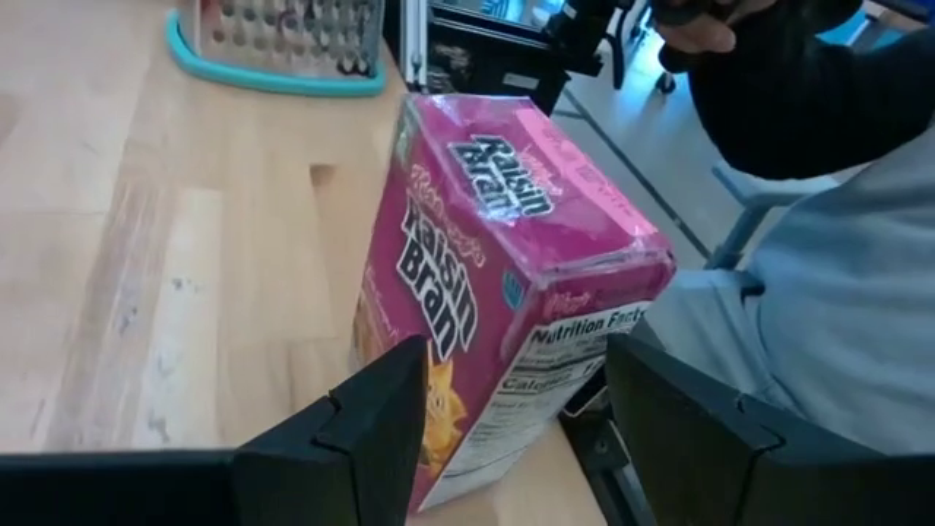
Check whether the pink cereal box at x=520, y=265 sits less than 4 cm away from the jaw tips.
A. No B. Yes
B. Yes
